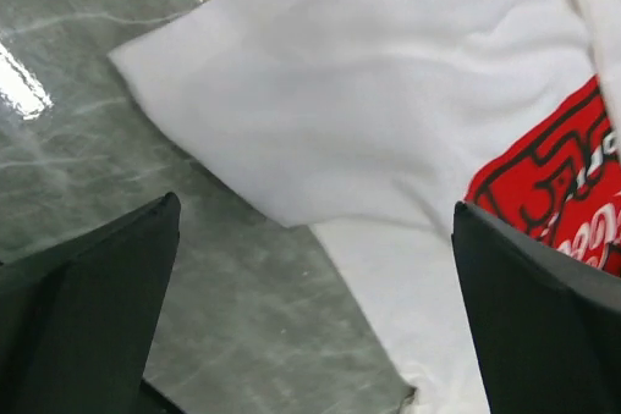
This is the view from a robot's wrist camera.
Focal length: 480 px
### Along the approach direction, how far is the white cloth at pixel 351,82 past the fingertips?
Approximately 14.3 centimeters.

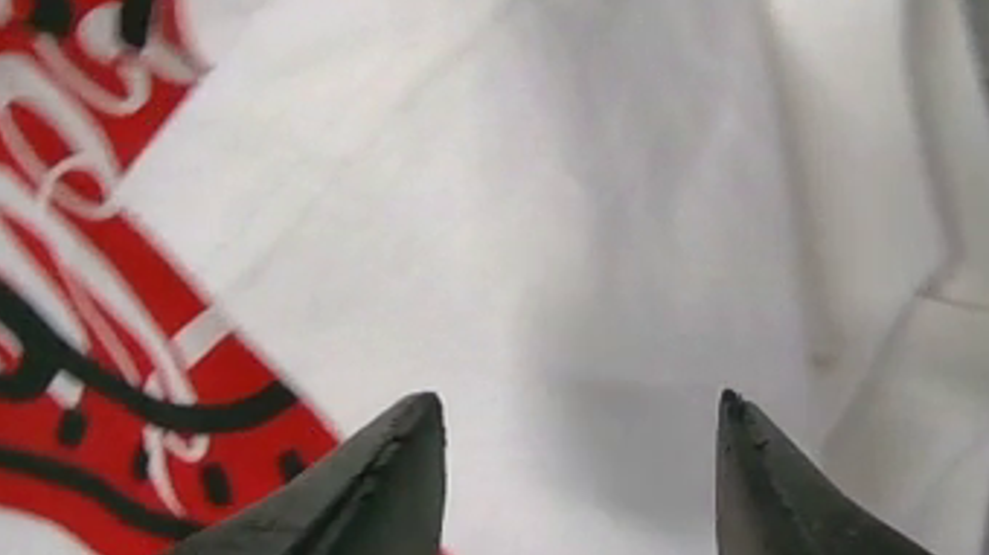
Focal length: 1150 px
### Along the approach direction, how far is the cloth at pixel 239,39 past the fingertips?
Approximately 5.4 centimeters.

